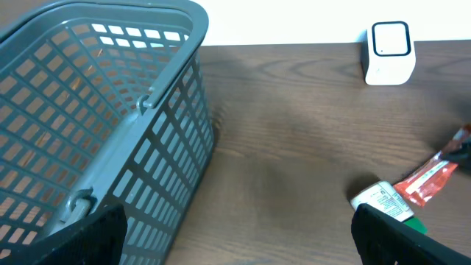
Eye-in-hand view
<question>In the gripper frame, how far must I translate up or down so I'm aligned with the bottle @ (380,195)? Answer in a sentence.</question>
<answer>It's 16.2 cm down.</answer>
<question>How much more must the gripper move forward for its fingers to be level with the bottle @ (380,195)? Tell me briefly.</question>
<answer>20.0 cm forward.</answer>
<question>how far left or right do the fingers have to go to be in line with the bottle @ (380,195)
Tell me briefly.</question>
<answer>20.8 cm to the right, more or less.</answer>
